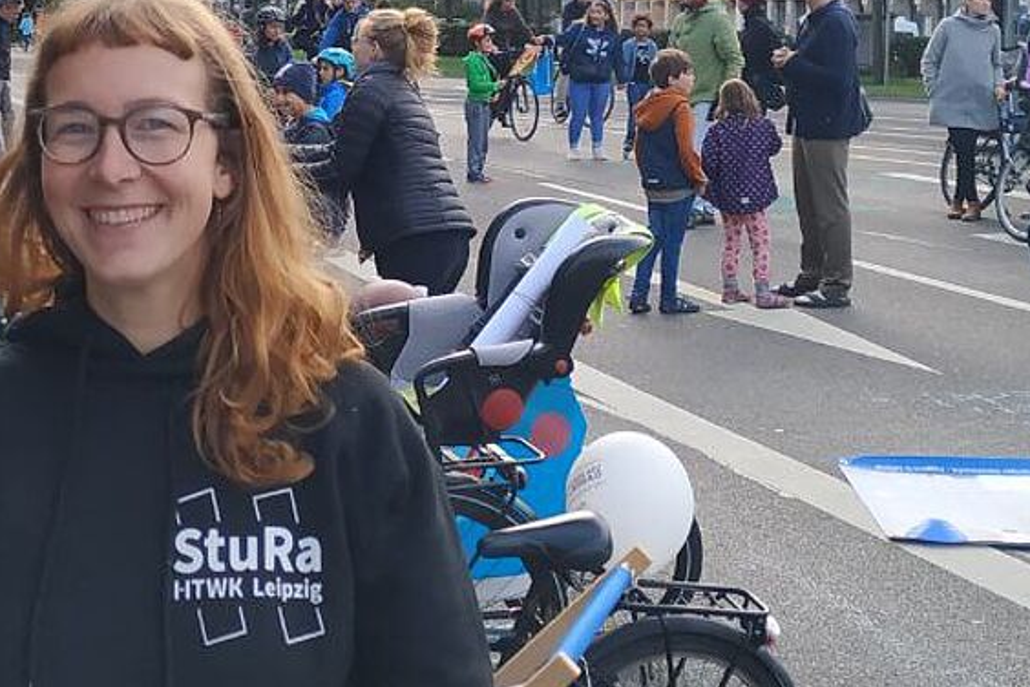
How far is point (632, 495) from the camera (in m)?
4.77
